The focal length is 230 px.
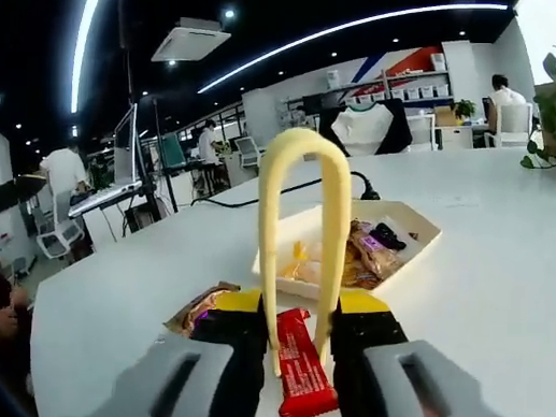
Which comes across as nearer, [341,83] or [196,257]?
[196,257]

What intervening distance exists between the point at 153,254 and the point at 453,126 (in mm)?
2828

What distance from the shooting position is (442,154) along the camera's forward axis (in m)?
0.644

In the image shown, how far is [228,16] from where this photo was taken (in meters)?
1.966

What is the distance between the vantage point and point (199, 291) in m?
0.247

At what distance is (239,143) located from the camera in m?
3.826

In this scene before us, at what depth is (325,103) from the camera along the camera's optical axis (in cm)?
354.4

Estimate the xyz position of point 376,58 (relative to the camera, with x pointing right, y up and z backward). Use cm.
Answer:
(218.4, 337.6, -393.1)

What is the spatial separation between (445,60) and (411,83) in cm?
96.6

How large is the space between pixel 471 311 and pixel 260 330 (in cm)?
16.6

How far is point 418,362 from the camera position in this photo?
45 millimetres

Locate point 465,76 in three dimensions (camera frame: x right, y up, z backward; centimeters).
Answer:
(356.6, 247.7, -266.0)

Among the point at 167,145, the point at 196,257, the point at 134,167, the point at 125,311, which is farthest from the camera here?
the point at 167,145

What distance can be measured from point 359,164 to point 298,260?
0.625m

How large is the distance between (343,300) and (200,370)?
6.4cm

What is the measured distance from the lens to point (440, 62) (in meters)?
2.888

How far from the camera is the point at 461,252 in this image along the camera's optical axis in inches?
7.27

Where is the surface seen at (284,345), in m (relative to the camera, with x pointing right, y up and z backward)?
(0.002, -0.072, -0.103)

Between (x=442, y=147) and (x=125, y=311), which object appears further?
(x=442, y=147)

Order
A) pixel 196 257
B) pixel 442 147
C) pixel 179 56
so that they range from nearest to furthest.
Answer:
pixel 196 257
pixel 442 147
pixel 179 56

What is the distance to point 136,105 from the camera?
54.2 cm

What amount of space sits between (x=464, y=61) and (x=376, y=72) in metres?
2.067

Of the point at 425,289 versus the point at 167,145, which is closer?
the point at 425,289
